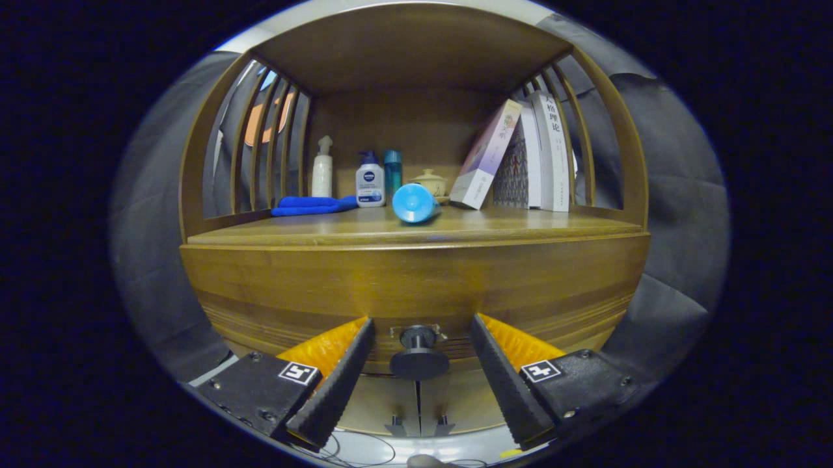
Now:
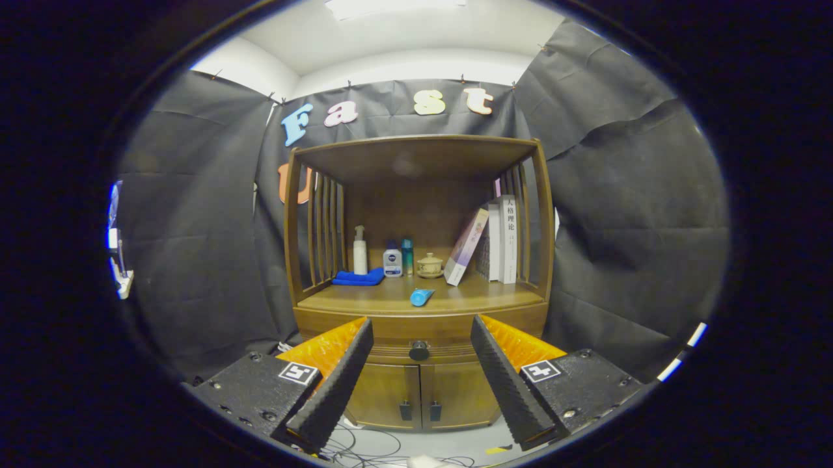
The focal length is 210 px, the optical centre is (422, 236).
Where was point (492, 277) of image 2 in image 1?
[532, 201]
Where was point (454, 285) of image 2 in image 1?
[474, 206]
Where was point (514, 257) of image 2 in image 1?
[565, 171]
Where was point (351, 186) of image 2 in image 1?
[320, 99]
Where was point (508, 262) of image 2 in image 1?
[557, 177]
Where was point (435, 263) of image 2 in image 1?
[436, 180]
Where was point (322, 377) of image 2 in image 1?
on the gripper
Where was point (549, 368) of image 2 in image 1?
on the gripper
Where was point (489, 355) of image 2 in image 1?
on the gripper
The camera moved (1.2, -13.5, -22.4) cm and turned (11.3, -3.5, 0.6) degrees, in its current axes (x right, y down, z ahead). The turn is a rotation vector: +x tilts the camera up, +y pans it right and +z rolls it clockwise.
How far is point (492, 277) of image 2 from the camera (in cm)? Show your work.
In image 1: (532, 201)
Lens distortion: too large to triangulate
Estimated depth ~ 53.6 cm
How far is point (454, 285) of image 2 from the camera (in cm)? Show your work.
In image 1: (474, 206)
Lens distortion: too large to triangulate
Estimated depth ~ 52.6 cm
